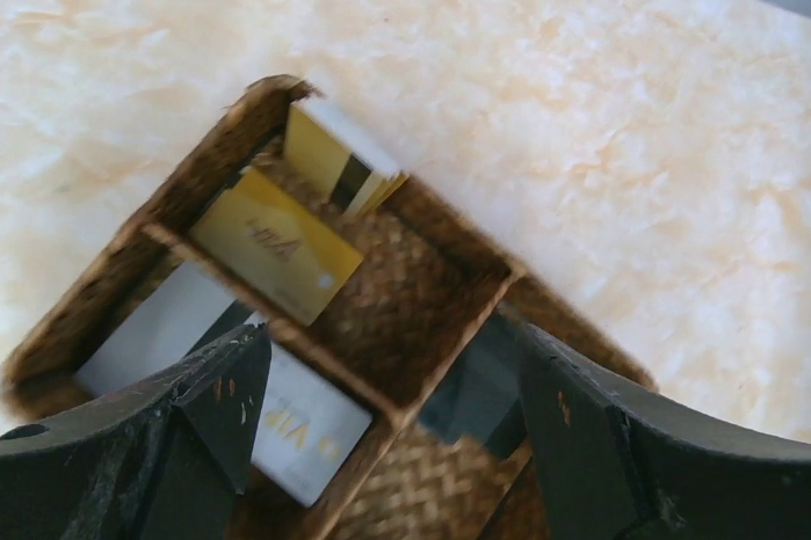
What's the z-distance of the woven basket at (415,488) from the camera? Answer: 0.312 m
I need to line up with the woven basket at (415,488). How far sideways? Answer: Right 0.014 m
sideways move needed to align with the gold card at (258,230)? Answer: Left 0.080 m
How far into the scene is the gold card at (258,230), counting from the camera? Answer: 0.297 m
